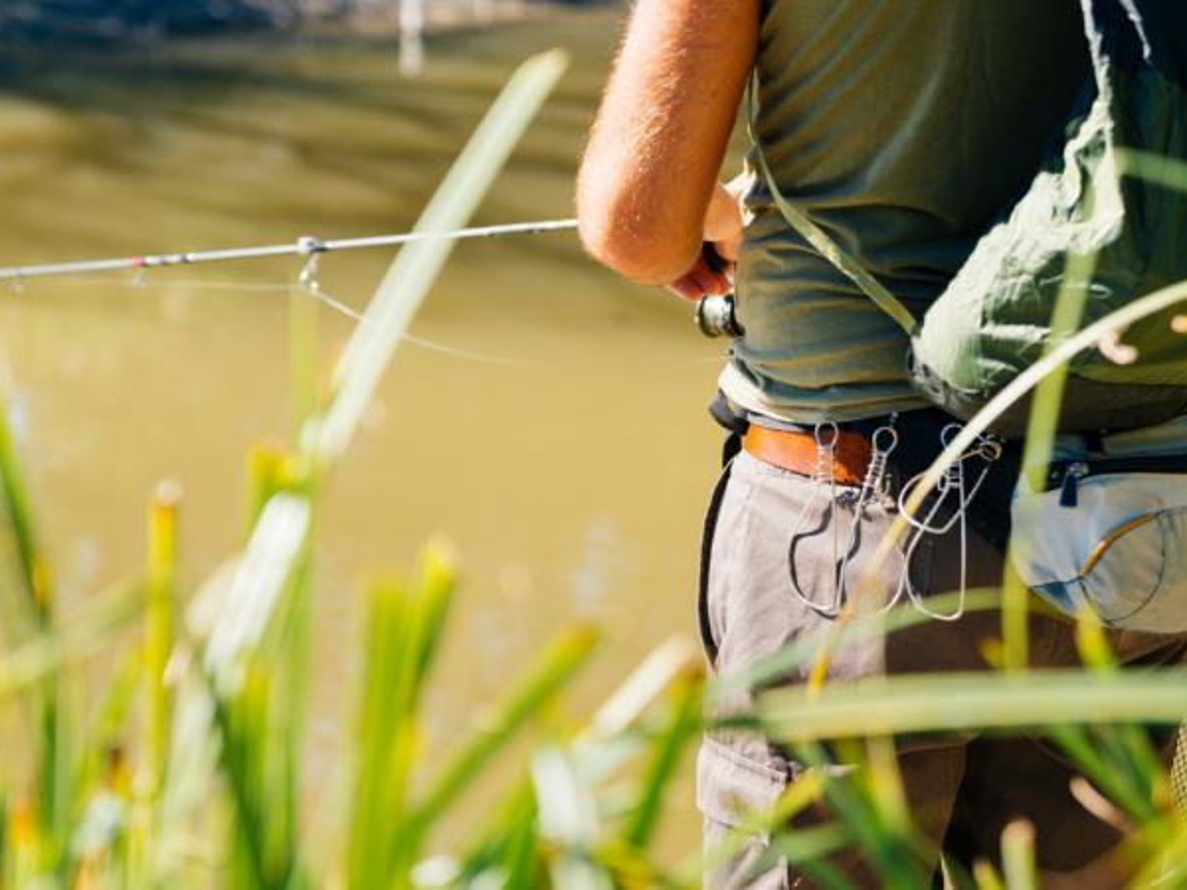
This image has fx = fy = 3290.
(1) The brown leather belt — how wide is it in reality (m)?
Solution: 0.04 m
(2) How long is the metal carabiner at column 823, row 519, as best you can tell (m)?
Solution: 0.15 m
